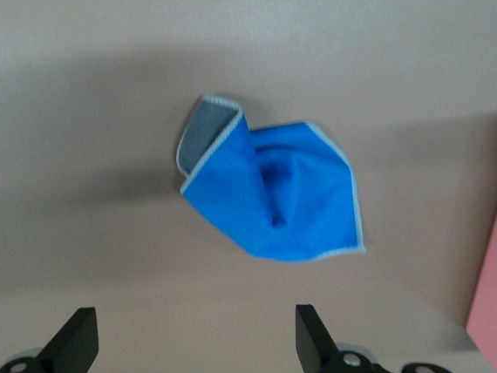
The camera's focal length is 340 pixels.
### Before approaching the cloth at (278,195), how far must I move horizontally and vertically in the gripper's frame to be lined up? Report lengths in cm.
6.7 centimetres right and 3.4 centimetres up.

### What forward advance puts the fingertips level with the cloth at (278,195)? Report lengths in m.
Approximately 0.159 metres.

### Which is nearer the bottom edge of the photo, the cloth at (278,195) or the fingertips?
The fingertips.

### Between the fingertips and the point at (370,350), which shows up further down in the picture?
The point at (370,350).

